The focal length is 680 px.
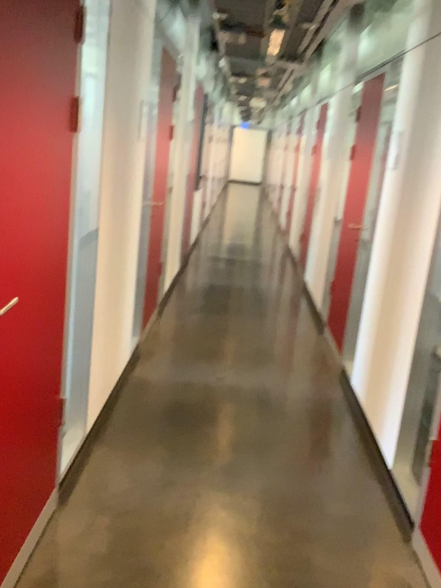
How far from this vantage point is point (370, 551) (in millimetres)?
2692

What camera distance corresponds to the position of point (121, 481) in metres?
3.03

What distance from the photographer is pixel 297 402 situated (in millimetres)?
4213

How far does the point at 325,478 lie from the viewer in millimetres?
3277

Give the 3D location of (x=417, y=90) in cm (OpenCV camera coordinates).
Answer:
(109, -112, 376)

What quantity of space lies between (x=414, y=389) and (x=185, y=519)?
1225mm

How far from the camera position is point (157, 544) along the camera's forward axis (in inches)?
102

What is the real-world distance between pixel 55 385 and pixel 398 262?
2.01 metres

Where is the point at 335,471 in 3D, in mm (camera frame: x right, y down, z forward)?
(571, 885, 3353)

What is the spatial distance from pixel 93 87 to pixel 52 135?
0.60 metres

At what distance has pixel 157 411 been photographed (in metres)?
3.83

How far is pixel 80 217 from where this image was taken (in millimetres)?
2600

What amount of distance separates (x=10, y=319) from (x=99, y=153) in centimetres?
115

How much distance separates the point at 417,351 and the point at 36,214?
1926 mm

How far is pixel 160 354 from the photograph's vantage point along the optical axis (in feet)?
15.9

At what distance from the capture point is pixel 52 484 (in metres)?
2.56

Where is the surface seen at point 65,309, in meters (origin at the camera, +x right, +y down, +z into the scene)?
(-0.58, 0.06, 2.57)
